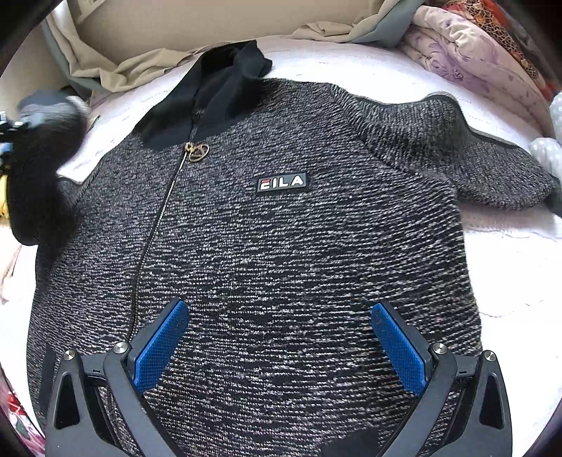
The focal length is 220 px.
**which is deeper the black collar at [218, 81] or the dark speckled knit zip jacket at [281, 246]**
black collar

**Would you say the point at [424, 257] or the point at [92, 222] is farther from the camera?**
point at [92, 222]

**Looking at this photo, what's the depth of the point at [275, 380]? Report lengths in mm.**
105

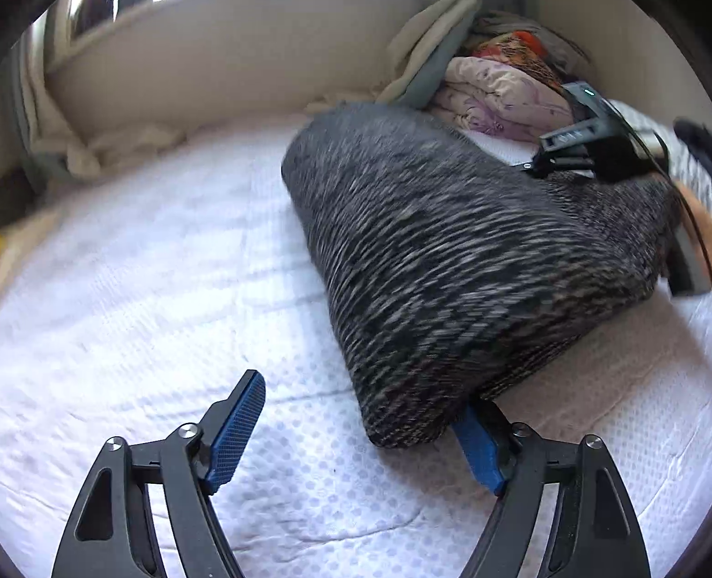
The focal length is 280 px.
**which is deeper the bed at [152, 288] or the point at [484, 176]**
bed at [152, 288]

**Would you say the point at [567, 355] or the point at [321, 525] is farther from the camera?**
point at [567, 355]

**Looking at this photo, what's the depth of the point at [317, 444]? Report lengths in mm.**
121

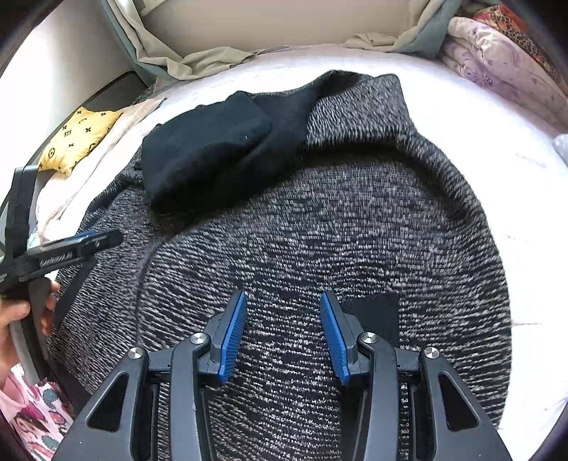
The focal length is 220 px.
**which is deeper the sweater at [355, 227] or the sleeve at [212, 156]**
sleeve

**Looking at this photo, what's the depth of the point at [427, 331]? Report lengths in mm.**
98

